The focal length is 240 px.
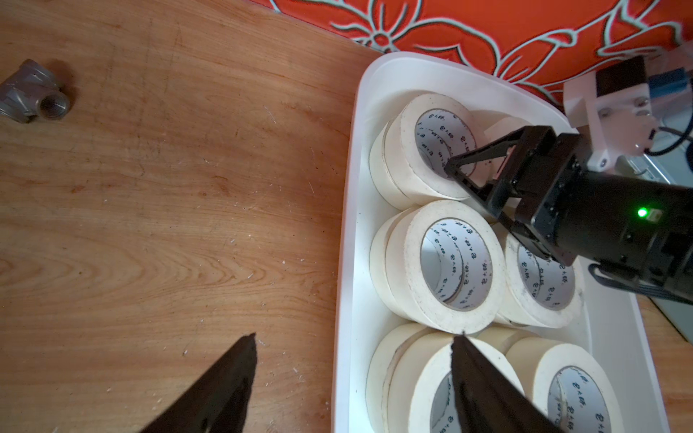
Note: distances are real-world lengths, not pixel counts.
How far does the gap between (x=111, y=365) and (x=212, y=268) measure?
0.092 metres

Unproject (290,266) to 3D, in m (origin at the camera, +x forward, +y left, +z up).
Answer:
(0.247, 0.060, -0.054)

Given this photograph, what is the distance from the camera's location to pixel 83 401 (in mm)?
178

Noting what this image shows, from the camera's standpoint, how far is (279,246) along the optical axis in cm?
24.8

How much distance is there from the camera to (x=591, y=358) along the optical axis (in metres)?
0.241

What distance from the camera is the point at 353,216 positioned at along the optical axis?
0.611ft

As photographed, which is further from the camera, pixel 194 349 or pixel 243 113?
pixel 243 113

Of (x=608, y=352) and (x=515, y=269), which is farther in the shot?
(x=608, y=352)

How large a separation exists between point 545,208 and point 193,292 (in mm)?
291

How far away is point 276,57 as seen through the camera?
0.310 metres

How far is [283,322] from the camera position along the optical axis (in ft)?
0.761

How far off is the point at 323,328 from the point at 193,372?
0.370 ft

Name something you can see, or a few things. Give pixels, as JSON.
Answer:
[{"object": "metal pipe fitting", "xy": [33, 97]}]

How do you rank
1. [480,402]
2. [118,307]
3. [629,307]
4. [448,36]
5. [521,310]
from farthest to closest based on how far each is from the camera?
[448,36] → [629,307] → [521,310] → [118,307] → [480,402]

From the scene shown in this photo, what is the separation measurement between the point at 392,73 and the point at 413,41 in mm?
171

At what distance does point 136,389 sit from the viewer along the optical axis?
18.9 centimetres

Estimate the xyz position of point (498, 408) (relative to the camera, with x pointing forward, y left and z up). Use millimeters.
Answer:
(62, -38, -48)

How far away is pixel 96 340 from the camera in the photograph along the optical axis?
18.9 cm
